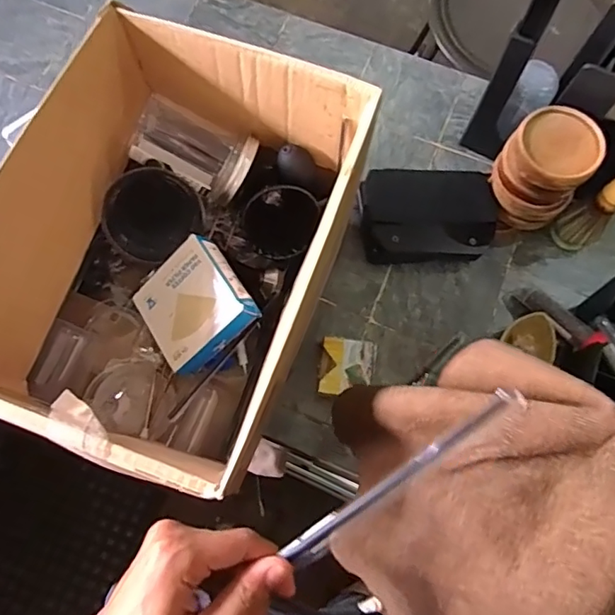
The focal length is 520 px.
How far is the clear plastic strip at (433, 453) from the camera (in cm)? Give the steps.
Endpoints: (288, 562), (515, 393)
Physical size ≈ 16.3 cm
Size in pixels = sqrt((515 - 288)^2 + (562 - 393)^2) = 283 px
Distance = focal length * physical size / size in pixels = 520 * 16.3 / 283 = 30.0 cm
